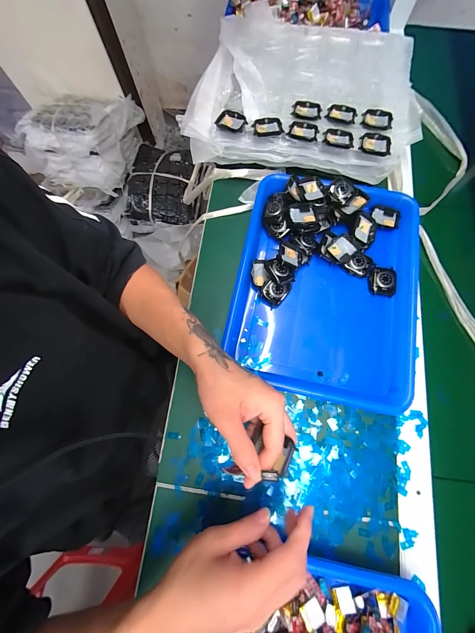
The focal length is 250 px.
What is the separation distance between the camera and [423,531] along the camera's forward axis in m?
0.297

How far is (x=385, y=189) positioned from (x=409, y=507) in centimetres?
43.9

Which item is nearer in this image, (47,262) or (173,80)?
(47,262)

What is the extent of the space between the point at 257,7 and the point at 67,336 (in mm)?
668

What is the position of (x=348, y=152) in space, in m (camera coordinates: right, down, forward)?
(0.174, -0.256, 0.391)

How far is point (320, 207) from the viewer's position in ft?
1.262

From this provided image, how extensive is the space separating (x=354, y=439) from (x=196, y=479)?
0.210 m

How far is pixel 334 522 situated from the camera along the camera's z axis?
11.88 inches

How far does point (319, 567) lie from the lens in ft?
0.877

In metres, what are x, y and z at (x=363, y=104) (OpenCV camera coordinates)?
(0.204, -0.344, 0.408)

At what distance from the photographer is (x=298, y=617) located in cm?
25.6

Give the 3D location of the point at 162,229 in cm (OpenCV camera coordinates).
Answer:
(-32.0, -37.3, 107.2)

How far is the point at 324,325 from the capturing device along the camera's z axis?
0.371 meters

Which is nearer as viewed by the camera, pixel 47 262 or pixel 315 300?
pixel 47 262

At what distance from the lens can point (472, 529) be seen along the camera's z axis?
312 millimetres

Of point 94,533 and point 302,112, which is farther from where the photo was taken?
point 302,112

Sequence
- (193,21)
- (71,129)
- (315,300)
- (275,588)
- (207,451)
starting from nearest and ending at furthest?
(275,588) < (207,451) < (315,300) < (71,129) < (193,21)

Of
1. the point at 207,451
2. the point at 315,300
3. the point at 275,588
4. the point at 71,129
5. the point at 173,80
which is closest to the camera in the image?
the point at 275,588

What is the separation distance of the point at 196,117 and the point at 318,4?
0.343 meters

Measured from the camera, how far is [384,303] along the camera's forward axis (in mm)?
368

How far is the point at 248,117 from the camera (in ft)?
1.322

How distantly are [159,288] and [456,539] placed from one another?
19.40 inches

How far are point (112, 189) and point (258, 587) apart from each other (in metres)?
1.222
